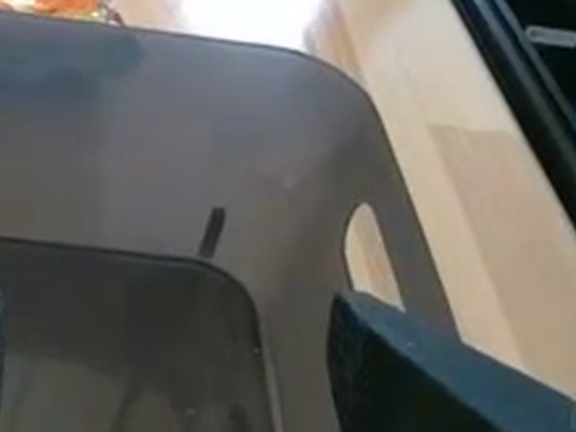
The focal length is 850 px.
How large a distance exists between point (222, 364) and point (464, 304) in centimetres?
9.4

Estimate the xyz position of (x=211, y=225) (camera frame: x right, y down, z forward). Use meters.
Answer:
(-0.025, 0.003, 0.279)

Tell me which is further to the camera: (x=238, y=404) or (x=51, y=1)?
(x=51, y=1)

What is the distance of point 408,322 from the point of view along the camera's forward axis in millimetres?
102

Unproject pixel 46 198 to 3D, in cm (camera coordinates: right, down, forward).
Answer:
(-7.8, -0.5, 26.6)

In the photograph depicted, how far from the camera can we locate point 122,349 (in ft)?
0.851

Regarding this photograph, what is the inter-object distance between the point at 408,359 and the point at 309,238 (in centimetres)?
17.3

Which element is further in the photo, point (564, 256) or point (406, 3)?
point (406, 3)

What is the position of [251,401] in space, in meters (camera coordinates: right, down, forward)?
(-0.012, 0.056, 0.264)

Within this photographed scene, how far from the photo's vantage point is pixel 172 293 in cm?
28.0

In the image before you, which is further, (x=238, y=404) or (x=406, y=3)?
(x=406, y=3)

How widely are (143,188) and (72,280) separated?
0.125ft

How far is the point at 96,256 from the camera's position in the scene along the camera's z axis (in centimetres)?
27.9

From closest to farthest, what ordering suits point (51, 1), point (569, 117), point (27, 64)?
point (27, 64) → point (51, 1) → point (569, 117)

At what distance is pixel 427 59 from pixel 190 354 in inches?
8.87

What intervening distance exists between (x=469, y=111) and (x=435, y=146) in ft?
0.126

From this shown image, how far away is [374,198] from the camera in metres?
0.227

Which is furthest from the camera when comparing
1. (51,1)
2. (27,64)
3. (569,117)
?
(569,117)

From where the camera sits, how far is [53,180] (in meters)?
0.261

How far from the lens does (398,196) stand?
217 mm

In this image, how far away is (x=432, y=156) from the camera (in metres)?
0.374

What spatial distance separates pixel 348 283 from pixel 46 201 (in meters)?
0.099

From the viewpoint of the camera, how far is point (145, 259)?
28.5 centimetres
